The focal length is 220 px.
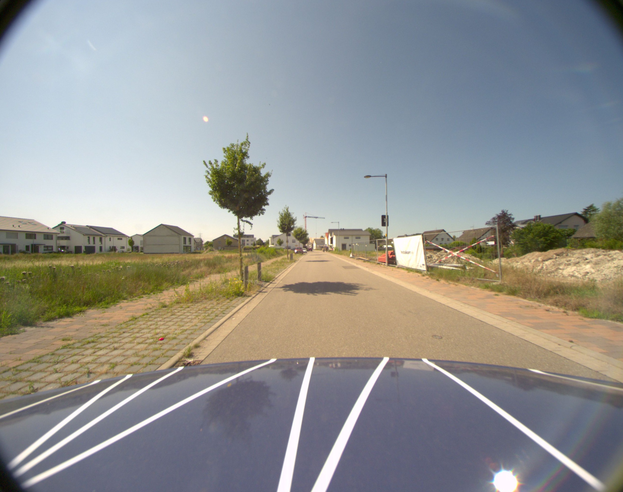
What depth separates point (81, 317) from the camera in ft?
16.5

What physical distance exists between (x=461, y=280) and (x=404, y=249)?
4.37 meters

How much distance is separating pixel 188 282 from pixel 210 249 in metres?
69.3

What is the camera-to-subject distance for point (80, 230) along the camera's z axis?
6462cm

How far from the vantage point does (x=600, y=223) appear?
25.8 m

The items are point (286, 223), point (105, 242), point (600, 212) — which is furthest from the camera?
point (105, 242)

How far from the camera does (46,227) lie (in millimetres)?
56500

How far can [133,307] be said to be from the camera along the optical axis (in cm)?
591

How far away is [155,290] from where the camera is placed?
774cm

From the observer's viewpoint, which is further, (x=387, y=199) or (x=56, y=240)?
(x=56, y=240)

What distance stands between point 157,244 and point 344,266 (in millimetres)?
74347

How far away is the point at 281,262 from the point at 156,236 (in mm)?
67551

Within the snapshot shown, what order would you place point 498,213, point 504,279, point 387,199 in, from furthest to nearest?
point 498,213 > point 387,199 > point 504,279

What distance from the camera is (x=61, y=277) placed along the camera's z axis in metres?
5.83

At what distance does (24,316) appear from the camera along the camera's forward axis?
4.29 m

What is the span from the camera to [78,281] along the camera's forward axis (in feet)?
20.2

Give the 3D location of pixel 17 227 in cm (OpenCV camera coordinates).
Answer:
(-6778, -473, 5025)

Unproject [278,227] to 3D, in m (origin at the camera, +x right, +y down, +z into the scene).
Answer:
(-3.87, -2.37, 24.93)

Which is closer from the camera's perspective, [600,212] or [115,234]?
[600,212]

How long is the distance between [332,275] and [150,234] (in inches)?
3091

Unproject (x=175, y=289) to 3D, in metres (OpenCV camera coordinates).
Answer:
(-5.27, 1.57, 8.39)

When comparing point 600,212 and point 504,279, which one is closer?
point 504,279

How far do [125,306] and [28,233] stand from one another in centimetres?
7689
